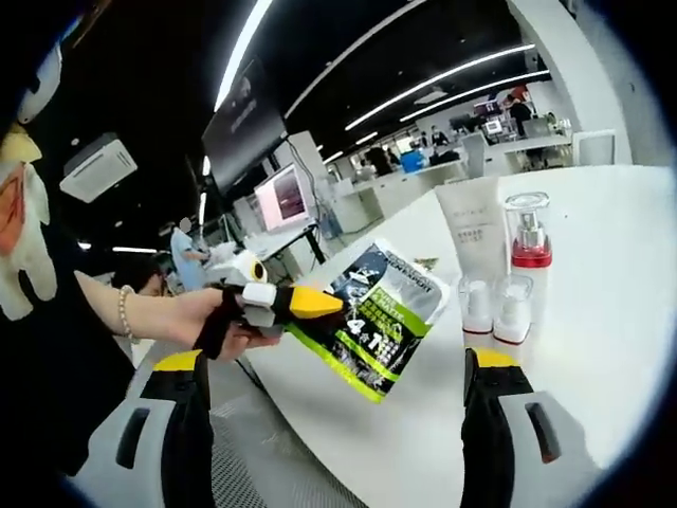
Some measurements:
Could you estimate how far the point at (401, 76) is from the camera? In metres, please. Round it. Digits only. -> 3.21
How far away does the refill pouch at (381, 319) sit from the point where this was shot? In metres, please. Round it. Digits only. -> 0.20
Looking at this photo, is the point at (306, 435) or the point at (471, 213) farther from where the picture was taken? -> point at (306, 435)
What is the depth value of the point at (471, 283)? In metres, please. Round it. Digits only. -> 0.15
